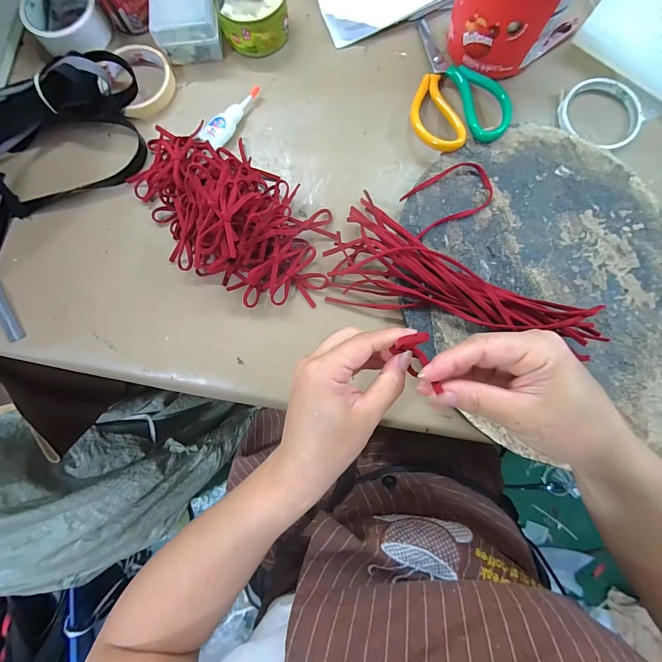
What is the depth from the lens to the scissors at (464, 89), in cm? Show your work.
Edges: (425, 19), (425, 144)
Physical size across the view ≈ 14.3 cm
Apparent size = 144 - 19 = 125 px
Focal length ≈ 320 px
Distance from the camera = focal length × physical size / apparent size = 320 × 14.3 / 125 = 36.6 cm
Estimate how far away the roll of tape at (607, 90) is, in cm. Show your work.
Edges: (556, 114), (643, 114)
Physical size across the view ≈ 9.9 cm
Apparent size = 643 - 556 = 87 px
Distance from the camera = focal length × physical size / apparent size = 320 × 9.9 / 87 = 36.4 cm
